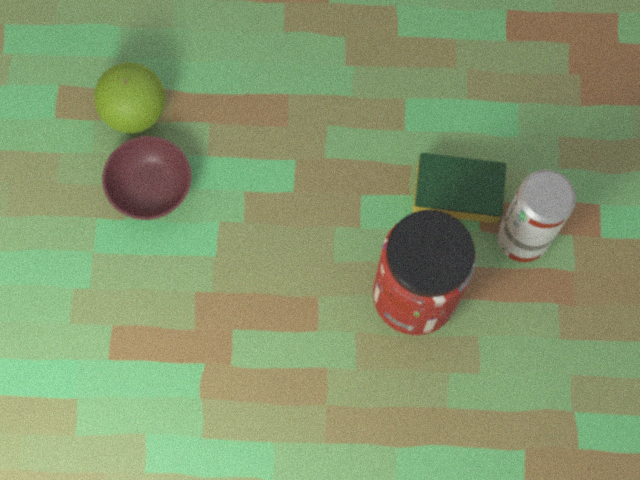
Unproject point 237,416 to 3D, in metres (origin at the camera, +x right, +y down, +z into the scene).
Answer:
(-0.080, 0.172, 1.185)

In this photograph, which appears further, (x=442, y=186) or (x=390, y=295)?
(x=442, y=186)

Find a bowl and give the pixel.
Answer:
(146,178)

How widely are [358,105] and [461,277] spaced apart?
290 millimetres

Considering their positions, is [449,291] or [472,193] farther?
[472,193]

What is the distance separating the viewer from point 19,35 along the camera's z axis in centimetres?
130.4

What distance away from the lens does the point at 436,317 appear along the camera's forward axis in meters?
1.145

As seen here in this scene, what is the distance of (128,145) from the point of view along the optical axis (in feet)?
4.069

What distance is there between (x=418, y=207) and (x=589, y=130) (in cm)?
20.9

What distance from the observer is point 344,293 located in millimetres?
1225

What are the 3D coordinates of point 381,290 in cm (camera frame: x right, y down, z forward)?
(5.8, 4.7, 114.3)

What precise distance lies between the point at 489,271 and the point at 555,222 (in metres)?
0.137

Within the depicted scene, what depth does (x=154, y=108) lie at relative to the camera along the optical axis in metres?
1.229

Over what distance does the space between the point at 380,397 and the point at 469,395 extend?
88mm

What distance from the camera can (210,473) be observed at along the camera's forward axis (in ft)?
3.833

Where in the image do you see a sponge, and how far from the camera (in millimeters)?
(460,187), 1232 millimeters

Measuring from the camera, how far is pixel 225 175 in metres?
1.260

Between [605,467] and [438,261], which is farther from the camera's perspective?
[605,467]

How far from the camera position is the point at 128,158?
1250 mm
